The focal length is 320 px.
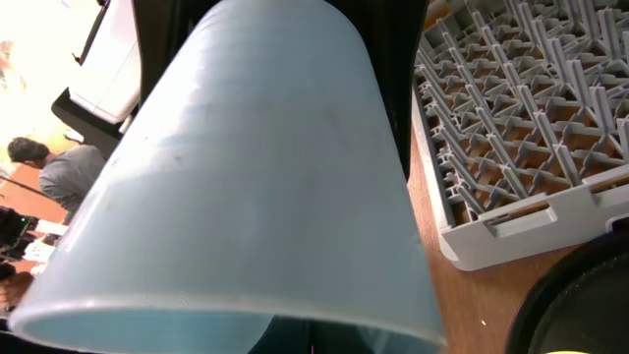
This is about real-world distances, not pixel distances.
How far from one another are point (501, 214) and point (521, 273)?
8.5cm

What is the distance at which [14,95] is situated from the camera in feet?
8.789

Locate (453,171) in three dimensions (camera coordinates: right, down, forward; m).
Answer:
(0.214, -0.007, 0.480)

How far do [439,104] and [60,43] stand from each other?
2961 mm

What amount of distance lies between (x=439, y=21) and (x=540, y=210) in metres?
0.430

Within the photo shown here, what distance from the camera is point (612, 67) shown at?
1.356 feet

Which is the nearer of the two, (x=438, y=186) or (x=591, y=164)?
(x=591, y=164)

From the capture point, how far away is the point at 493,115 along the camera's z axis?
0.482m

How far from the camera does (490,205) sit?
1.386ft

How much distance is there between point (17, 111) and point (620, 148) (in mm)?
3798

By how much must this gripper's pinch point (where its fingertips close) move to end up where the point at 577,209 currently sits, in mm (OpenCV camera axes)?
(261, -2, 215)

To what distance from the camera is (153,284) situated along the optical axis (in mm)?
52

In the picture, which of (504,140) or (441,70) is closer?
(504,140)

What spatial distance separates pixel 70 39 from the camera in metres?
2.373

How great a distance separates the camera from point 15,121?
9.162 feet

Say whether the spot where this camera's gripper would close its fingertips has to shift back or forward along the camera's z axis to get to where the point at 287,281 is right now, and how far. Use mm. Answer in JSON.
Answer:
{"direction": "back", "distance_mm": 40}

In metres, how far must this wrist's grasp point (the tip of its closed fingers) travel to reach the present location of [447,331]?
0.379

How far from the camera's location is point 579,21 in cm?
47.2

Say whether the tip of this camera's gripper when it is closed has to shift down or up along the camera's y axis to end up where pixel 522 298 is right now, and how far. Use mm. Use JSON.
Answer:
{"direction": "down", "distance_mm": 104}

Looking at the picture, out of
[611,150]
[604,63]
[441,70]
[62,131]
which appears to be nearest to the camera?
[611,150]

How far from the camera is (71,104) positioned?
330 mm

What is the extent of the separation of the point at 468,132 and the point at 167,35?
494 mm

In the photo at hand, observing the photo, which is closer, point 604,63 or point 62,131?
point 604,63

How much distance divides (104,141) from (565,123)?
565 millimetres

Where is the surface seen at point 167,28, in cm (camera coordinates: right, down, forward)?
(-4.6, -4.7, 10.0)

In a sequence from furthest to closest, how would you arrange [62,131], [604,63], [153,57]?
[62,131] > [604,63] > [153,57]

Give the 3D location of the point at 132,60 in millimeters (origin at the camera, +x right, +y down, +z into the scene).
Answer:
(-159, -103, 281)
